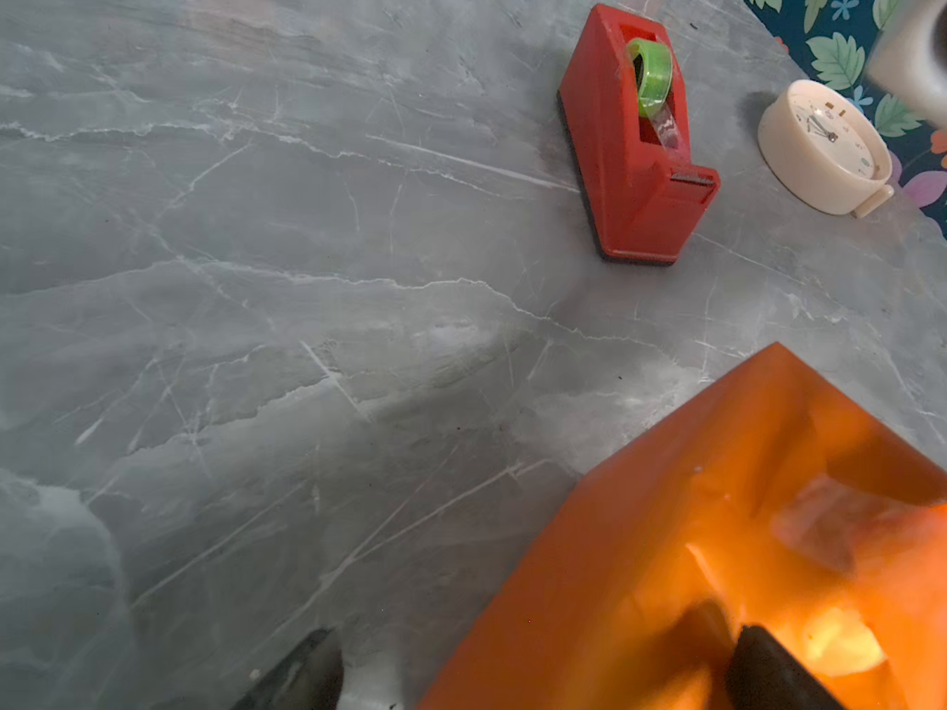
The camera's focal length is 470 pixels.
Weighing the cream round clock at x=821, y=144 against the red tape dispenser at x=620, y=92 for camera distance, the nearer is the red tape dispenser.
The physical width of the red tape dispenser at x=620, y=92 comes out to 78 mm.
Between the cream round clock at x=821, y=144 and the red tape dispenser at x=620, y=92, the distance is 258 mm.
